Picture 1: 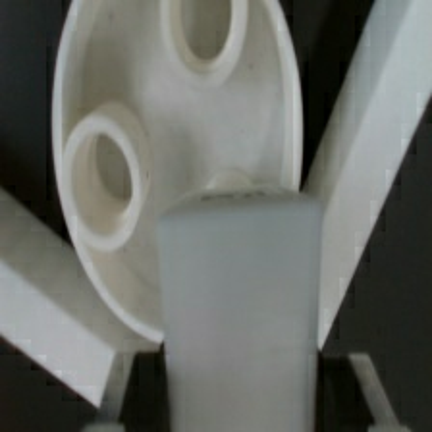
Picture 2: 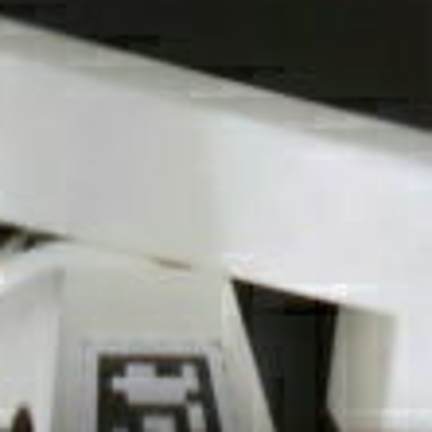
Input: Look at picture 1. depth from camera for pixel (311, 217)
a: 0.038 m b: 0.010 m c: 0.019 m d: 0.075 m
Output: d
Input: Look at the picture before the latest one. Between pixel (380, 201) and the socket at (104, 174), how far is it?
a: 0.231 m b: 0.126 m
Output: b
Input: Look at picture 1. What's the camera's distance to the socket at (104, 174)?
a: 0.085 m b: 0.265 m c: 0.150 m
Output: c
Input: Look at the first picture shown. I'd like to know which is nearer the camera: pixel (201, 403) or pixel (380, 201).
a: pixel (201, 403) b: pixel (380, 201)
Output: a
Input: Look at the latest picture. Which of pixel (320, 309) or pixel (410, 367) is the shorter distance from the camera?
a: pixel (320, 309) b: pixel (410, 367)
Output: b
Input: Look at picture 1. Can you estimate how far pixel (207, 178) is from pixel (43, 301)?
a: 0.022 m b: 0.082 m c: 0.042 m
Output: b
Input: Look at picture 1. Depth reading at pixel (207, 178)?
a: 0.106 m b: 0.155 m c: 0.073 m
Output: b
